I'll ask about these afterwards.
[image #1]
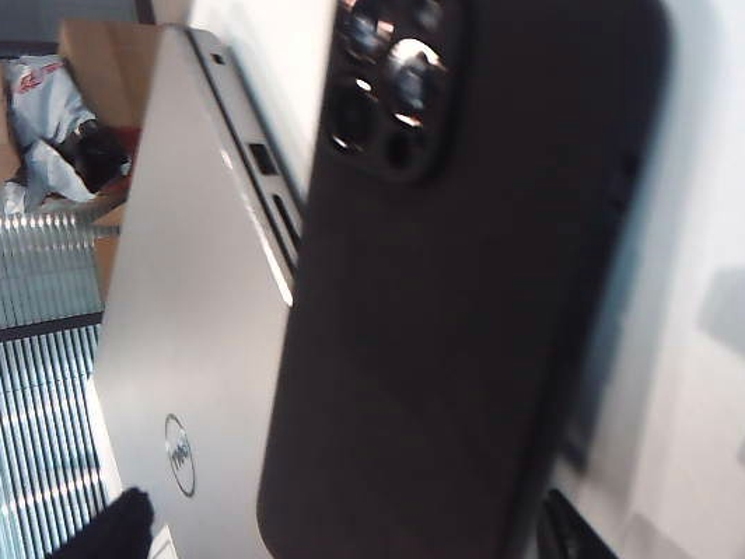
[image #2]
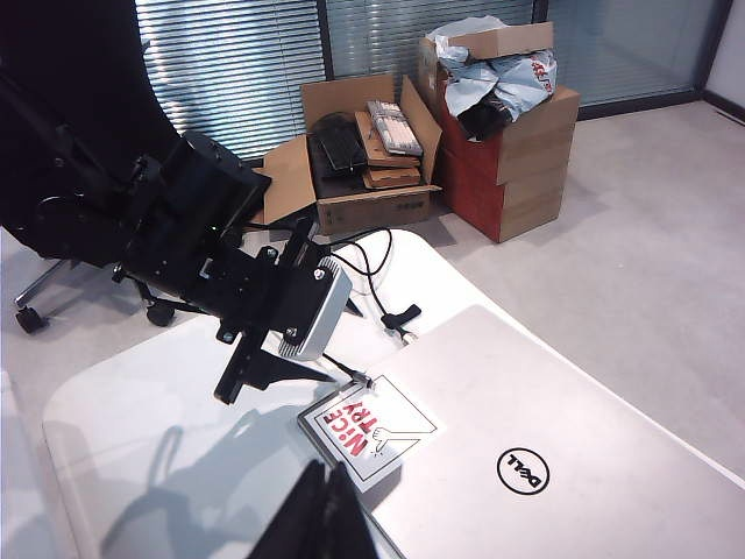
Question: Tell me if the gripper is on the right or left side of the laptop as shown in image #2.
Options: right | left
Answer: left

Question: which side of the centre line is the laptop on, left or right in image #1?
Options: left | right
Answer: left

